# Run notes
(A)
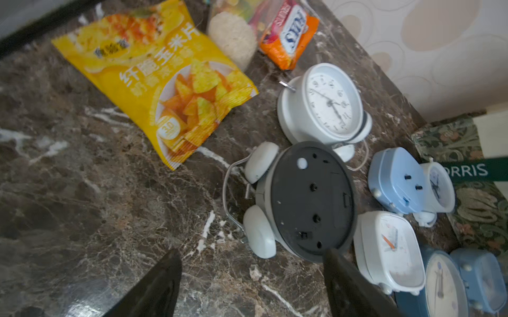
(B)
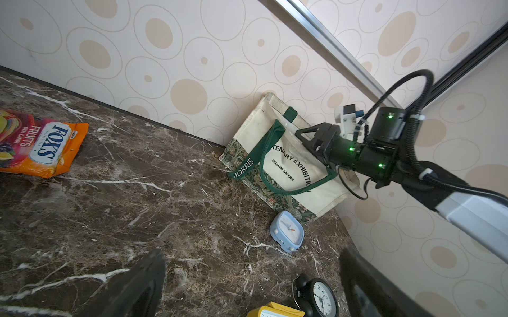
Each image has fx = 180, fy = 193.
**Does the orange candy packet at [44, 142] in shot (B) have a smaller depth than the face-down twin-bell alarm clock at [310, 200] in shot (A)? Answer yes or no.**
no

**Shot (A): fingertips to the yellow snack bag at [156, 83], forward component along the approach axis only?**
approximately 11.6 centimetres

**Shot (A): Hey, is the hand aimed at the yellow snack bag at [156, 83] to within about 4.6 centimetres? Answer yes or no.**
no

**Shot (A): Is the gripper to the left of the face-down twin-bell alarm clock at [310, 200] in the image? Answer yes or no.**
yes

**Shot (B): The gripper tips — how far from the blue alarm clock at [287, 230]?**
approximately 43.7 centimetres

